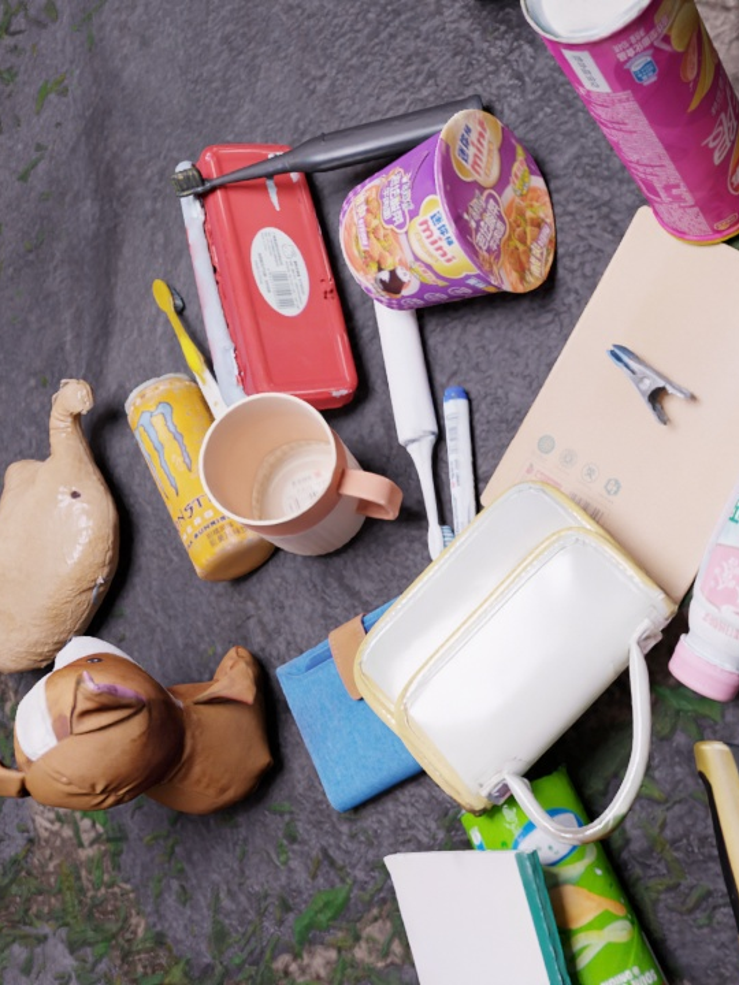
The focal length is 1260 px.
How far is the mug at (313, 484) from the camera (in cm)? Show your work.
Edges: (218, 416), (350, 541)
Actual span ≈ 11.4 cm
Apparent span = sqrt((350 - 218)^2 + (541 - 416)^2) = 182 px
Distance = focal length * actual span / apparent span = 1260 * 11.4 / 182 = 78.9 cm
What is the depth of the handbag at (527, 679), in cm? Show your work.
Edges: (403, 591), (628, 810)
Actual span ≈ 17.1 cm
Apparent span = sqrt((628 - 403)^2 + (810 - 591)^2) = 314 px
Distance = focal length * actual span / apparent span = 1260 * 17.1 / 314 = 68.6 cm
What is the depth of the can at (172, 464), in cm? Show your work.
Edges: (152, 378), (244, 575)
Actual span ≈ 15.3 cm
Apparent span = sqrt((244 - 152)^2 + (575 - 378)^2) = 217 px
Distance = focal length * actual span / apparent span = 1260 * 15.3 / 217 = 88.8 cm
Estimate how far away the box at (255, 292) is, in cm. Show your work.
Edges: (255, 143), (312, 406)
Actual span ≈ 18.7 cm
Apparent span = sqrt((312 - 255)^2 + (406 - 143)^2) = 269 px
Distance = focal length * actual span / apparent span = 1260 * 18.7 / 269 = 87.6 cm
